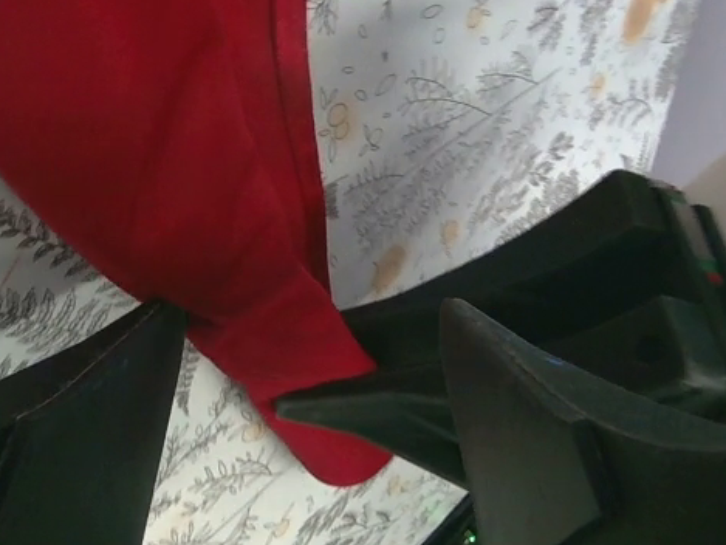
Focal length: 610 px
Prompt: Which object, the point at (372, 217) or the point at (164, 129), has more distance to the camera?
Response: The point at (372, 217)

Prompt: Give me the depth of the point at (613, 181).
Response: 16.7 centimeters

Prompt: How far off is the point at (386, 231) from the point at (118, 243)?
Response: 13.4 centimeters

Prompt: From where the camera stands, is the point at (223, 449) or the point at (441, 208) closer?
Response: The point at (223, 449)

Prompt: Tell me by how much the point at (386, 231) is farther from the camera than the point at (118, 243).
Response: 11.7 centimeters

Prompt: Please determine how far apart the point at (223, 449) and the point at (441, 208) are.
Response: 13.9 centimeters

